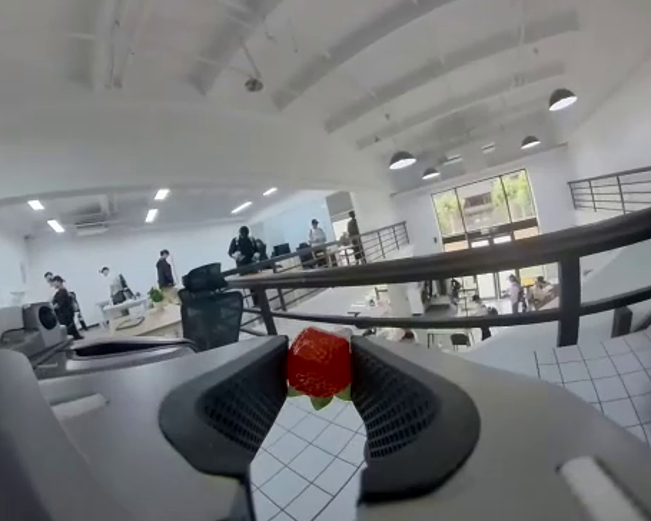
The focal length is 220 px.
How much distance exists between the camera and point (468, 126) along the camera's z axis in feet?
14.307

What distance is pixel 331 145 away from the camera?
451.6 cm

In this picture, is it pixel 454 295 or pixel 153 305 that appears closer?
pixel 153 305

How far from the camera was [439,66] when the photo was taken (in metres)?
2.589

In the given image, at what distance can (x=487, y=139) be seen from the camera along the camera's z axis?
445.1 centimetres

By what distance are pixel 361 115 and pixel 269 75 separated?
2.079 metres

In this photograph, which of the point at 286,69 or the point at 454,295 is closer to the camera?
the point at 286,69

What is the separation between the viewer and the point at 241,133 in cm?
284.3

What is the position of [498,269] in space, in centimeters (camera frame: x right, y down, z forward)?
(48.5, 4.0, 52.3)

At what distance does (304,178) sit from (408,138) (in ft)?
11.621

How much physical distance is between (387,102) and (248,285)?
4.102 metres

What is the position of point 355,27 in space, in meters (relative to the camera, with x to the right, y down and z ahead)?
(0.416, -2.932, 1.818)

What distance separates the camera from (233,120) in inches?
107.65

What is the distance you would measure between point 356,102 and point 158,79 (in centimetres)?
349.8

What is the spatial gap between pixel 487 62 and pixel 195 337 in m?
5.526

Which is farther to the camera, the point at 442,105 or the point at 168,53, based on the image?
the point at 442,105

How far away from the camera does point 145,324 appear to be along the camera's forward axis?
5.123 feet

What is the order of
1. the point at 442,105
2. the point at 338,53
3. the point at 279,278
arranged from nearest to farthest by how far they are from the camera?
the point at 279,278 < the point at 338,53 < the point at 442,105

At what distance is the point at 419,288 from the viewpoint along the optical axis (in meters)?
7.399

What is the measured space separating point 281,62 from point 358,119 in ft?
6.891

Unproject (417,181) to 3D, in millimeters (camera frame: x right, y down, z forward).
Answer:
(2755, -2303, 5882)

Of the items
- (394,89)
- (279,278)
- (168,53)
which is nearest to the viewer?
(279,278)

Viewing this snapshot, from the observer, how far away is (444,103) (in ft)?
12.111
